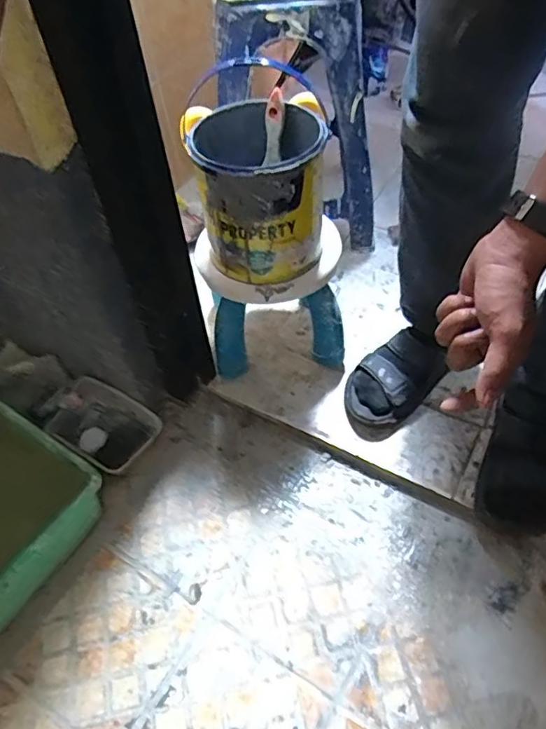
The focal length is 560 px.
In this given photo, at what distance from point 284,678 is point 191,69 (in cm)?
118.8

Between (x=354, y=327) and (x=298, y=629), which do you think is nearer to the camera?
(x=298, y=629)

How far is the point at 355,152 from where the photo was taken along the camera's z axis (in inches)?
39.64

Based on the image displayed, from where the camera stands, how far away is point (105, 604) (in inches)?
30.30

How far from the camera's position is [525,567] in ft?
2.50

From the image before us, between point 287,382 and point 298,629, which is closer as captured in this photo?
point 298,629

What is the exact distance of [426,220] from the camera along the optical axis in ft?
2.23

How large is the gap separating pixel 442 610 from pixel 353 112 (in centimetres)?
79.6

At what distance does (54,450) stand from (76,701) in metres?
0.31

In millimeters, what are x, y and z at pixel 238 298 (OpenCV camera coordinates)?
(-53, -100, 854)

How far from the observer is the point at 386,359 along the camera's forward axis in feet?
2.97

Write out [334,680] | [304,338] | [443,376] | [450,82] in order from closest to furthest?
1. [450,82]
2. [334,680]
3. [443,376]
4. [304,338]

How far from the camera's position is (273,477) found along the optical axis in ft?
2.89

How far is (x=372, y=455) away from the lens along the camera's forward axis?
863 mm

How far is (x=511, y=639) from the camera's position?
0.71 m

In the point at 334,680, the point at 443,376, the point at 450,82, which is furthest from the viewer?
the point at 443,376

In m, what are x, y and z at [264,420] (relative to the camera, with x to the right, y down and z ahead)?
(-0.014, 0.096, 0.947)

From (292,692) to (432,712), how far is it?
0.17 metres

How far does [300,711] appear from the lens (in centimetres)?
68.4

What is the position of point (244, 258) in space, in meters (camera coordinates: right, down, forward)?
(-0.040, -0.150, 0.790)

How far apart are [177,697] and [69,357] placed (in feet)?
1.75

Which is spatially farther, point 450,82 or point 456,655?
point 456,655

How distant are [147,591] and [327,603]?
25.4 centimetres
